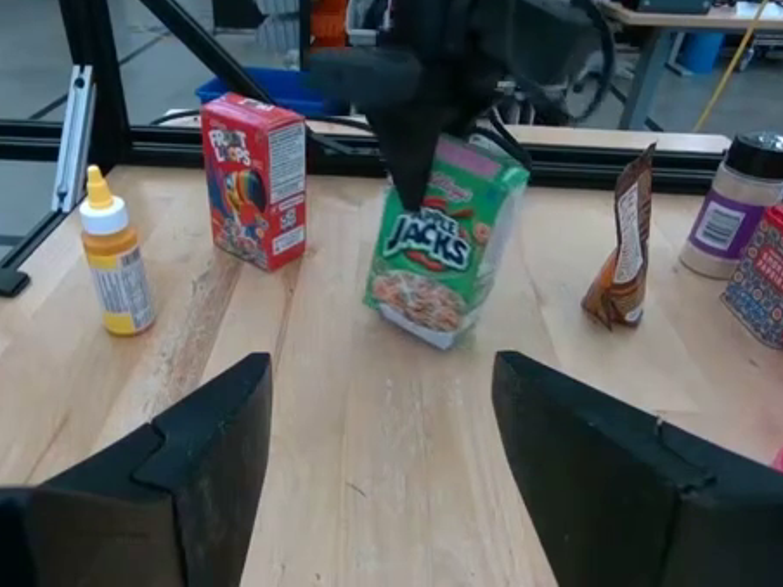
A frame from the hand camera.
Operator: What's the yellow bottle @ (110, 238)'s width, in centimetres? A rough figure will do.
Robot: 3 centimetres
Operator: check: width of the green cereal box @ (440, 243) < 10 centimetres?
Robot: yes
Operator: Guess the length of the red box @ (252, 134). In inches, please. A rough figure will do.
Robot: 5 inches
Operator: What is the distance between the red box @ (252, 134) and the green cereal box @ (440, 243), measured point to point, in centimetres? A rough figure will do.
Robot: 16 centimetres
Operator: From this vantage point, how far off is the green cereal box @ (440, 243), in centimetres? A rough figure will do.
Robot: 35 centimetres
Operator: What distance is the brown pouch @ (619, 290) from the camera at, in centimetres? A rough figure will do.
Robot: 38 centimetres
